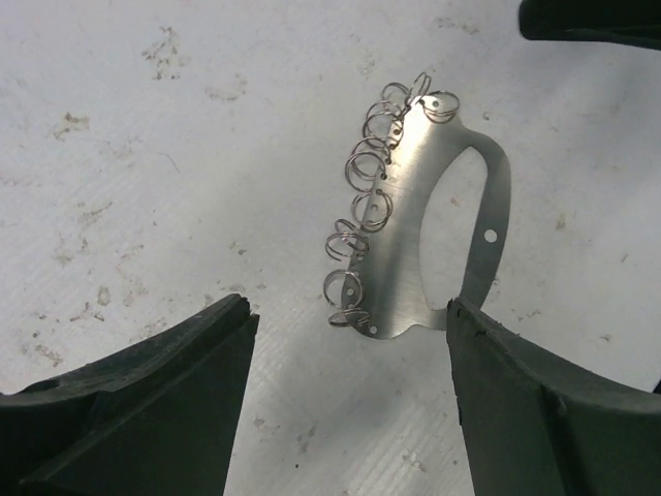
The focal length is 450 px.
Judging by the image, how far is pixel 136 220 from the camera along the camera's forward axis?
25.8cm

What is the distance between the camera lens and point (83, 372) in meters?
0.09

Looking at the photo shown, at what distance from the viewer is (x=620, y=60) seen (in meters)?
0.29

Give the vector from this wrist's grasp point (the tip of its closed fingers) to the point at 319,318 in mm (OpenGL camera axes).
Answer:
(-11, -20, -96)

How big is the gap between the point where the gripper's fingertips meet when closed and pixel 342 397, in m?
0.10

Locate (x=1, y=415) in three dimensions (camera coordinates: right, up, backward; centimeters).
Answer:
(-3.5, -1.8, -5.0)

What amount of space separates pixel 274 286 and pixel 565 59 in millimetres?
242

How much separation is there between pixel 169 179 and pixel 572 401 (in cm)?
24.7

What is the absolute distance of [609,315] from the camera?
24.6 cm

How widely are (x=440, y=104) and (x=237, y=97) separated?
0.13 m

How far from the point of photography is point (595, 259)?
0.834 ft

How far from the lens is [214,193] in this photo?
0.861ft

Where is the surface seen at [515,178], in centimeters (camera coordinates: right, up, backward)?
(11.4, 4.3, -26.6)

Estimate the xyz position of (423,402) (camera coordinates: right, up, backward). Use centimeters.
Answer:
(5.0, -8.2, -23.5)

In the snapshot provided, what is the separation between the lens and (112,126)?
0.27 meters

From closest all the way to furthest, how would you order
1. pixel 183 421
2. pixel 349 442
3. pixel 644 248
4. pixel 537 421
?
pixel 537 421
pixel 183 421
pixel 349 442
pixel 644 248

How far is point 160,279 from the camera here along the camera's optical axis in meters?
0.25

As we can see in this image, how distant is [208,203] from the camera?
0.856 feet

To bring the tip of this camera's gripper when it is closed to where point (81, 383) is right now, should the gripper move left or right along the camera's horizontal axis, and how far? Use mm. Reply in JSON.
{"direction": "left", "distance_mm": 48}

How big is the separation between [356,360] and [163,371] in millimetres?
164

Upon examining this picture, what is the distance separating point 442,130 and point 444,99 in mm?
22

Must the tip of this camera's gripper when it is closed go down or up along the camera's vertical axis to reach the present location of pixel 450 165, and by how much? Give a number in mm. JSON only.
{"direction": "up", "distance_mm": 69}

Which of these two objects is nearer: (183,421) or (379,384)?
(183,421)

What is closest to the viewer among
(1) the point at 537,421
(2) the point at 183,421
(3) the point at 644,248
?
(1) the point at 537,421

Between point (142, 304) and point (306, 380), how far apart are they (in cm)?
9.7

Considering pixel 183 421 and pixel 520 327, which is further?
pixel 520 327
